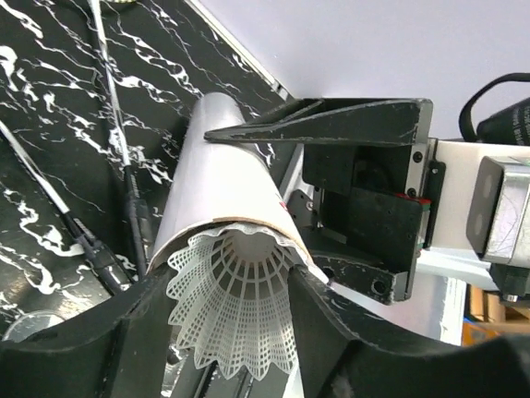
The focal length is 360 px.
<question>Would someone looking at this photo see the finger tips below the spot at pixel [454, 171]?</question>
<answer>yes</answer>
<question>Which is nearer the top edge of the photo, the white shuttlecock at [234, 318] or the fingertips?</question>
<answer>the fingertips</answer>
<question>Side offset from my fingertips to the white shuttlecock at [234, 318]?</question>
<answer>right 1 millimetre</answer>
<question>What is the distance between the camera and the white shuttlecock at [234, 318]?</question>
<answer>165 millimetres</answer>
